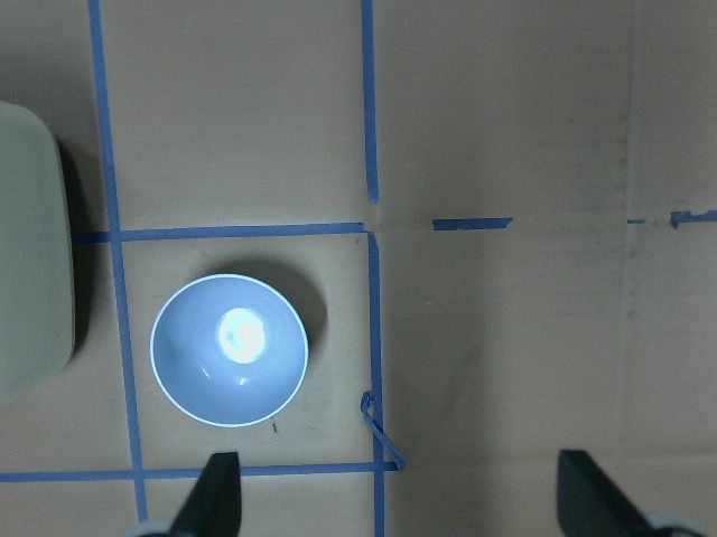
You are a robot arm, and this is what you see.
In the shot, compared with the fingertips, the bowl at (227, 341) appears higher.
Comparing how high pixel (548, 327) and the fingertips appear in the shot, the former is higher.
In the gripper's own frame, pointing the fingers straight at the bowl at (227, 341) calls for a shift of 14.0 centimeters to the left and 4.5 centimeters down.
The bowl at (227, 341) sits 36.1 centimeters from the gripper's fingertips.
